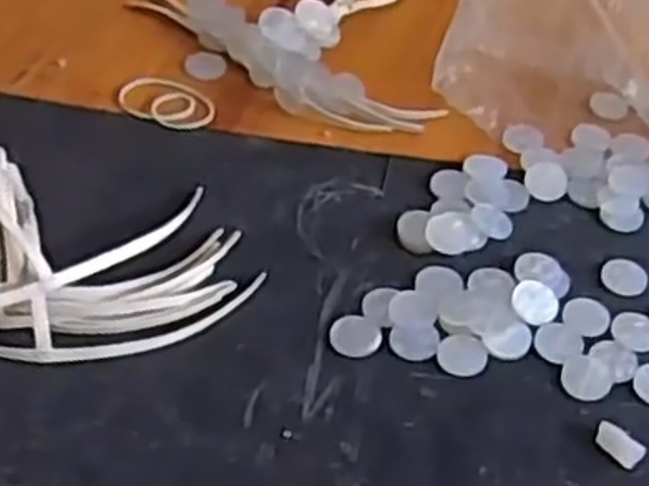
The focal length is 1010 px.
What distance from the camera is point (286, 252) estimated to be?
54.7cm

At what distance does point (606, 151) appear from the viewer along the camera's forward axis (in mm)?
616

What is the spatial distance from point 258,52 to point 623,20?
0.234 metres

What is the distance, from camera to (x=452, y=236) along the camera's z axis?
550 millimetres

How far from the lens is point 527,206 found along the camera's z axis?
1.910ft

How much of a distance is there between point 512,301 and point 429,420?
87 mm

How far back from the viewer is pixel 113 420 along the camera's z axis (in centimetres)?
47.2

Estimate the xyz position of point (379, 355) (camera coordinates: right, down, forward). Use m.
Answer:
(0.028, 0.057, 0.501)

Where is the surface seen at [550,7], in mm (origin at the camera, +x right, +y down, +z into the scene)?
(141, -146, 632)

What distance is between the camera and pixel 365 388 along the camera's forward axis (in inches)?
19.13

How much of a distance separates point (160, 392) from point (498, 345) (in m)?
0.168

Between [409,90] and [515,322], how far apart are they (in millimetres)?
212

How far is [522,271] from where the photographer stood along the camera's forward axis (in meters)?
0.538

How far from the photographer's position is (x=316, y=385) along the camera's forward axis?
0.487 m

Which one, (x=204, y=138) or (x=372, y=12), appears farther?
(x=372, y=12)

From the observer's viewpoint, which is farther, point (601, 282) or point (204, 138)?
point (204, 138)

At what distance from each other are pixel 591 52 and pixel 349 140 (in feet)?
0.511

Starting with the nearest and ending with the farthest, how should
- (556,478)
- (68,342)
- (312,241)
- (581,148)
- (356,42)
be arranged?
1. (556,478)
2. (68,342)
3. (312,241)
4. (581,148)
5. (356,42)

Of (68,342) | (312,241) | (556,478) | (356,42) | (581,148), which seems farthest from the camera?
(356,42)

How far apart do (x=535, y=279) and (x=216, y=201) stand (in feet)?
0.595

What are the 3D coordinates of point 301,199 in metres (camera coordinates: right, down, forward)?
(-0.012, -0.024, 0.578)

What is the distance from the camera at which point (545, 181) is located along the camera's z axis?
1.944ft

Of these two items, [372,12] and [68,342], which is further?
[372,12]
